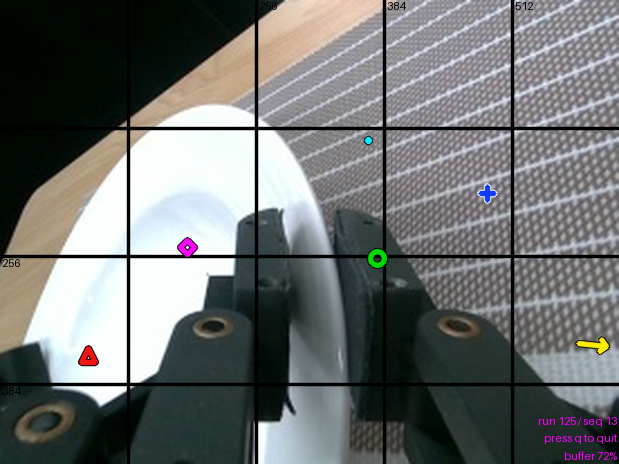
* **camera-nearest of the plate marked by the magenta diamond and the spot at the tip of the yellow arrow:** the spot at the tip of the yellow arrow
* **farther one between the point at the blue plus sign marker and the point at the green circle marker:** the point at the blue plus sign marker
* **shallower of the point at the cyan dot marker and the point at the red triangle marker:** the point at the cyan dot marker
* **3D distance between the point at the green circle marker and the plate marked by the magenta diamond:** 5 inches
